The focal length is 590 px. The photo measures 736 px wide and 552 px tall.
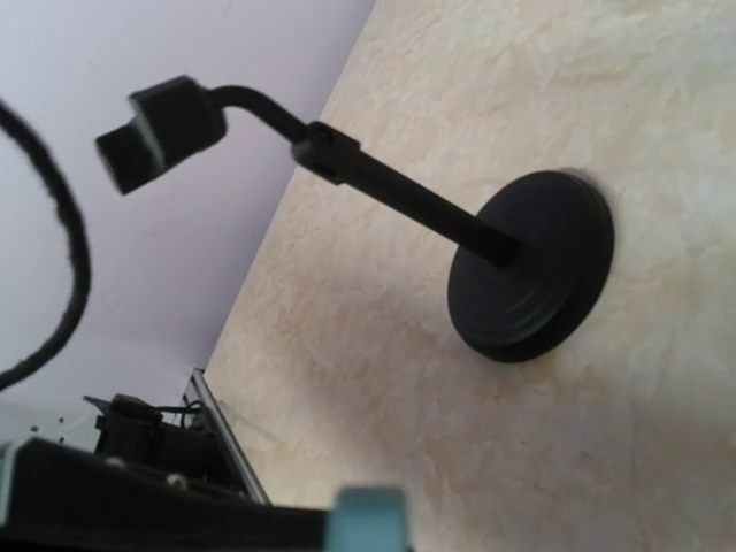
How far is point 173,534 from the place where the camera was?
4.03 inches

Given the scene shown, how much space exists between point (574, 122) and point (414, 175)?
17.2cm

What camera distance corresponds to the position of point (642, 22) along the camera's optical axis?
31.9 centimetres

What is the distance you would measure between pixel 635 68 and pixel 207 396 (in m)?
0.60

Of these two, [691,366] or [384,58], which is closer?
[691,366]

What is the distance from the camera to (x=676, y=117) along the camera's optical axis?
273mm

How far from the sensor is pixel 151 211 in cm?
76.2

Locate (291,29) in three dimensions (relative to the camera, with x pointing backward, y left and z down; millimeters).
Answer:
(-800, 102, -354)

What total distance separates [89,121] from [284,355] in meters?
0.42

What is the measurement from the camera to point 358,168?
265 mm

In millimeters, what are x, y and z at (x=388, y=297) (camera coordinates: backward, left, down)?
(-448, -20, 16)

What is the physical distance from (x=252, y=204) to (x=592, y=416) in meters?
0.65

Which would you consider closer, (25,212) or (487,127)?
(487,127)

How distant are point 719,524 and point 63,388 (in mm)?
783

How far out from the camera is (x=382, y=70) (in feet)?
2.16

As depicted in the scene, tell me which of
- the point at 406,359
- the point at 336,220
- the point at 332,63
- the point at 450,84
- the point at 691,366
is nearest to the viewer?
the point at 691,366

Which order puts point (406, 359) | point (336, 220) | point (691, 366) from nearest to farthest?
1. point (691, 366)
2. point (406, 359)
3. point (336, 220)

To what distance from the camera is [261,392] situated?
23.11 inches

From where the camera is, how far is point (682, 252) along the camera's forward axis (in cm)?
24.4

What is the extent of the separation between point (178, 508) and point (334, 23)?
2.731 ft

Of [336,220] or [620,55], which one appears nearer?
[620,55]

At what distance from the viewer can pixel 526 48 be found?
0.42 metres

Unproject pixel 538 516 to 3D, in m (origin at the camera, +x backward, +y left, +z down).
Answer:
(-0.255, -0.082, 0.112)
